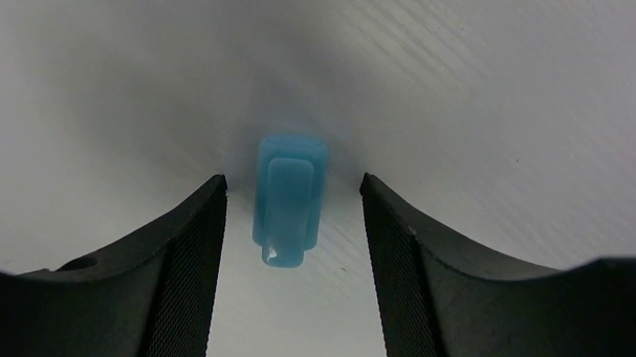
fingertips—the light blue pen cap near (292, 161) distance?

0.019 m

